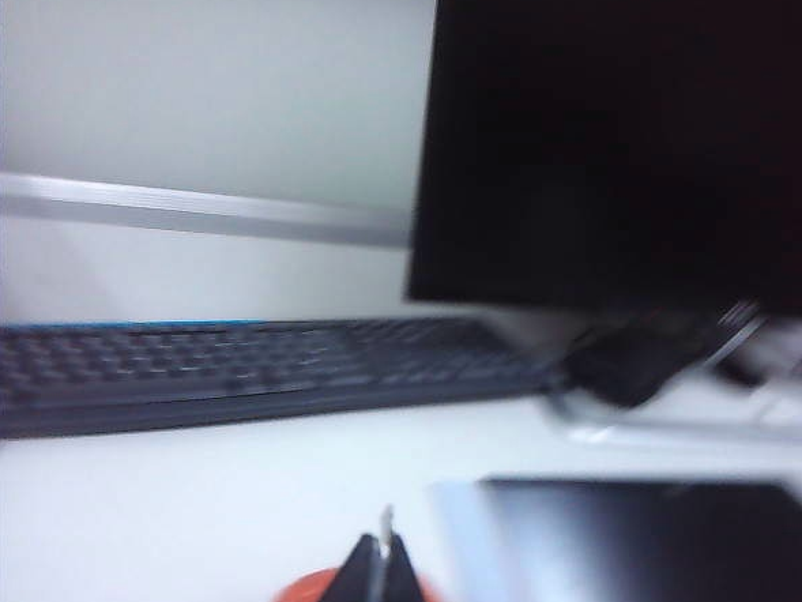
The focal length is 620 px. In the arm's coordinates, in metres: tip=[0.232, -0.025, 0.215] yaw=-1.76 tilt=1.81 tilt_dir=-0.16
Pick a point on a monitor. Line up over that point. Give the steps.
Monitor: pixel (643, 146)
Going straight down, the gripper lands: below the picture
Offset right in the picture ≈ 0.135 m
Offset up in the picture ≈ 0.363 m
Picture right, in the arm's axes = (cos(yaw), sin(yaw)) = (cos(-1.76), sin(-1.76)) = (-0.188, -0.982)
Picture up, in the arm's axes = (-sin(yaw), cos(yaw)) = (0.982, -0.188)
Move = offset right × picture right + offset up × picture up = 0.135 × (-0.188, -0.982) + 0.363 × (0.982, -0.188) = (0.331, -0.201) m
Goal = tip + move = (0.232, -0.025) + (0.331, -0.201) = (0.563, -0.226) m
Length of the move = √(0.331² + (-0.201)²) = 0.387 m
Lined up before moving (within 0.02 m)? 0.387 ≥ 0.02, so no
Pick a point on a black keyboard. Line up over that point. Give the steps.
Black keyboard: pixel (68, 377)
Going straight down, the gripper lands: below the picture
Offset right in the picture ≈ -0.213 m
Offset up in the picture ≈ 0.284 m
Picture right, in the arm's axes = (cos(yaw), sin(yaw)) = (cos(-1.76), sin(-1.76)) = (-0.188, -0.982)
Picture up, in the arm's axes = (-sin(yaw), cos(yaw)) = (0.982, -0.188)
Move = offset right × picture right + offset up × picture up = -0.213 × (-0.188, -0.982) + 0.284 × (0.982, -0.188) = (0.319, 0.156) m
Goal = tip + move = (0.232, -0.025) + (0.319, 0.156) = (0.551, 0.131) m
Length of the move = √(0.319² + 0.156²) = 0.355 m
Lined up before moving (within 0.02 m)? 0.355 ≥ 0.02, so no
